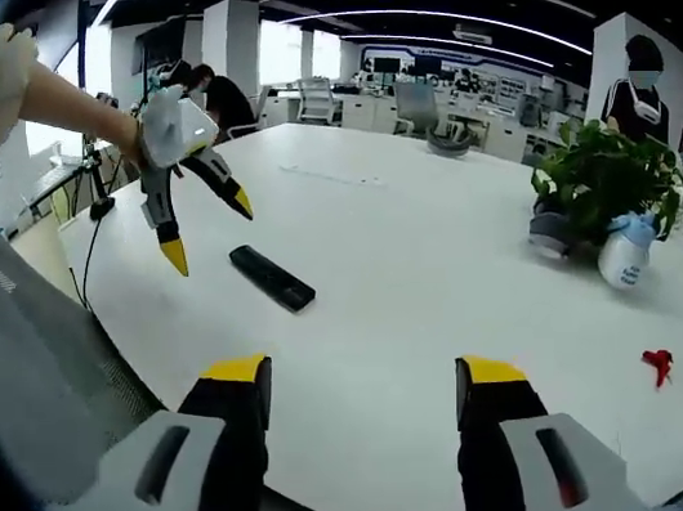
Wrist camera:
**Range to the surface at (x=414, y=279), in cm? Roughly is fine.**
37 cm.

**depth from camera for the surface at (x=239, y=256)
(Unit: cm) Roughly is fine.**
37 cm.

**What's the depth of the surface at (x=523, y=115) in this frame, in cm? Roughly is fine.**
214 cm.

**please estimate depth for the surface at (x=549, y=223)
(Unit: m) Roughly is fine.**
0.38 m.

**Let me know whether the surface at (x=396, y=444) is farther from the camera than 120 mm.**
Yep.

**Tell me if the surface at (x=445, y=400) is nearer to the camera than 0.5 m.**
Yep.

